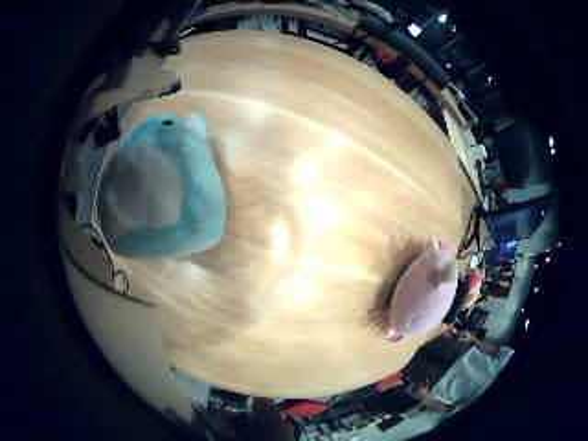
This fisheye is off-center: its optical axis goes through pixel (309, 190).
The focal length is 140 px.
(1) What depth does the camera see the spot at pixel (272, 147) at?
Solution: 14.8 centimetres.
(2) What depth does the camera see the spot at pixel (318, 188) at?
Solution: 15.7 centimetres.
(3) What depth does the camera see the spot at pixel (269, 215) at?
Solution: 14.1 centimetres.
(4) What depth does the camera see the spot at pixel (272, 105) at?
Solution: 15.3 centimetres.
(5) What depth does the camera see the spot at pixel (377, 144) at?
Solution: 18.8 centimetres.
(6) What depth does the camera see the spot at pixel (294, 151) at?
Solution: 15.4 centimetres.
